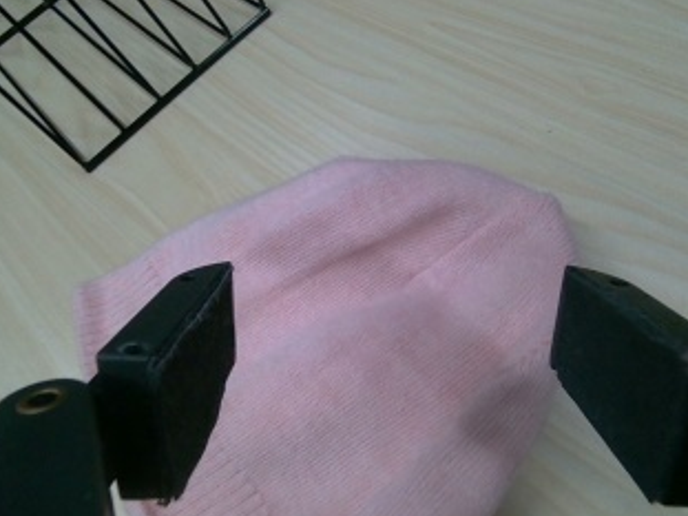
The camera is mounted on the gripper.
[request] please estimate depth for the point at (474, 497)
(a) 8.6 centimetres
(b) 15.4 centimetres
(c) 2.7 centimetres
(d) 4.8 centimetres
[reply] b
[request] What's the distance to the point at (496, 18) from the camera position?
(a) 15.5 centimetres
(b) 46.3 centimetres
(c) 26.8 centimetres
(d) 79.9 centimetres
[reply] c
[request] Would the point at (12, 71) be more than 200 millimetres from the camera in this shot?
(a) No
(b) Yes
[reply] b
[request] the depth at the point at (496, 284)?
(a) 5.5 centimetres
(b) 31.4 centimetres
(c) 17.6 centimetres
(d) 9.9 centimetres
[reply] c
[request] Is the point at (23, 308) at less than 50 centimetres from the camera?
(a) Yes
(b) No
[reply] a
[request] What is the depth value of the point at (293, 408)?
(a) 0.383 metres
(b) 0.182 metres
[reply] b
